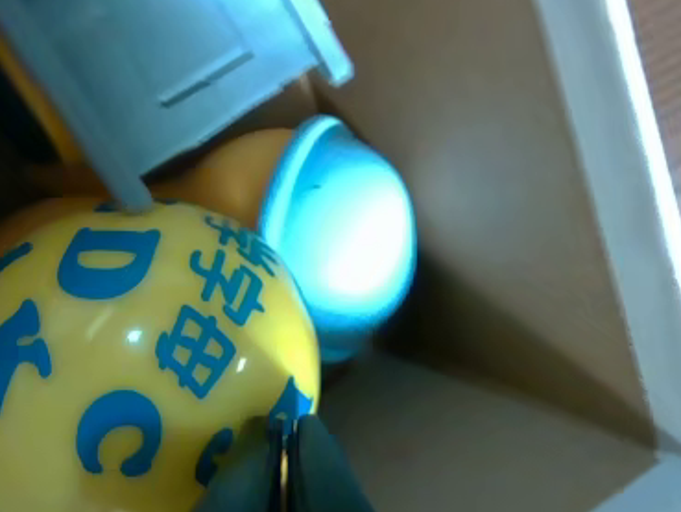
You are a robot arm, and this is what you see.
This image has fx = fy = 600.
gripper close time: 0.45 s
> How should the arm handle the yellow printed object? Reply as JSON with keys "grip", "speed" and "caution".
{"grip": "gentle, centred on the rounded sides", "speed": "slow", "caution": "smooth curved surface may slip or roll, and neighbouring items are close"}
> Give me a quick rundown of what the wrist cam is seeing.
The view looks down into a box with plain brownish walls, with a few items crowded toward the left. There's a shiny yellow rounded object printed with blue letters and characters, a glossy light blue rounded piece beside it, and a pale blue-grey boxy part above. Something orange is partly hidden behind them.
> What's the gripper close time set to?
The gripper close time is 0.45 s.
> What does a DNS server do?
It translates domain names into IP addresses so computers can find each other on a network.
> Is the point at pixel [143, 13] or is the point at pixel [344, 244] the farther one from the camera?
The point at pixel [344, 244]
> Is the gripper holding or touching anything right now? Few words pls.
Not clearly; fingertips overlap the yellow object
